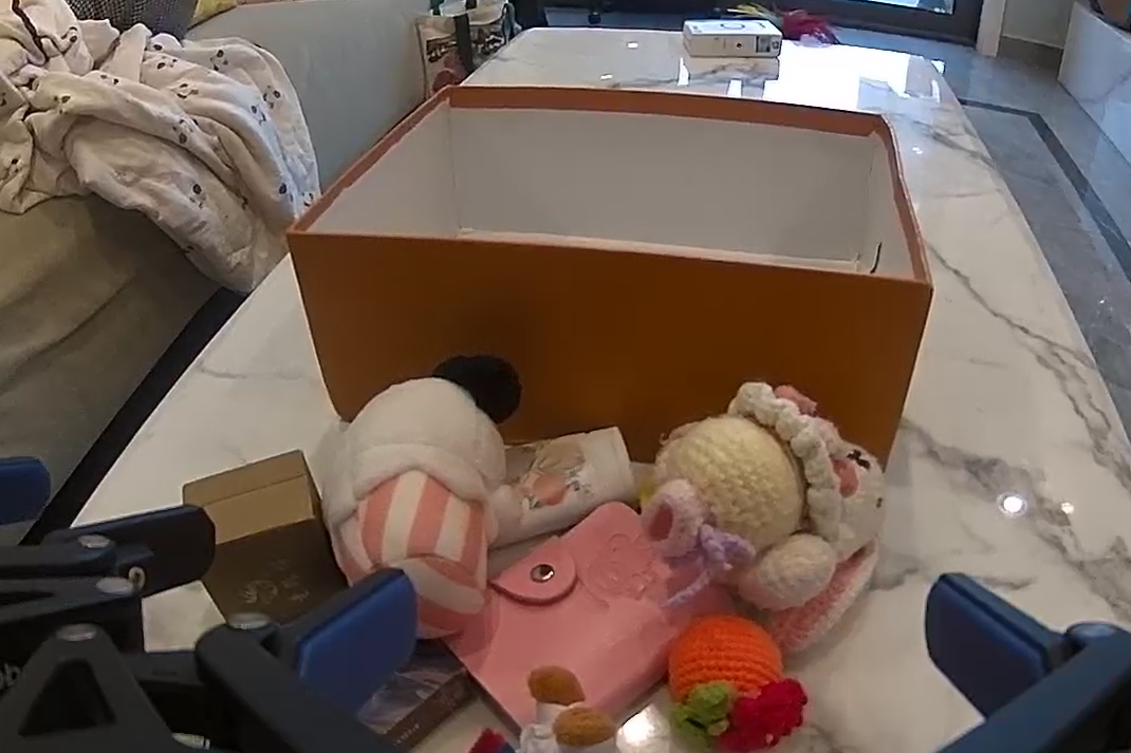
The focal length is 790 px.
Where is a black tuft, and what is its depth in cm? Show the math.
Location: (488, 380)
Opposite edges: (454, 356), (518, 406)
Apparent size = √((518 − 454)² + (406 − 356)²) = 81 px
Physical size ≈ 3.6 cm
Depth = focal length × physical size ÷ apparent size = 790 × 3.6 ÷ 81 = 35.1 cm
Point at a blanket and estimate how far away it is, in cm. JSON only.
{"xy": [196, 128], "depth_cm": 78.1}
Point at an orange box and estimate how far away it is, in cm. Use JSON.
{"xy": [665, 276], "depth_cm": 33.7}
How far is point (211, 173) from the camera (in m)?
0.830
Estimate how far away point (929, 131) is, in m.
0.773
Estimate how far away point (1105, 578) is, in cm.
33.4
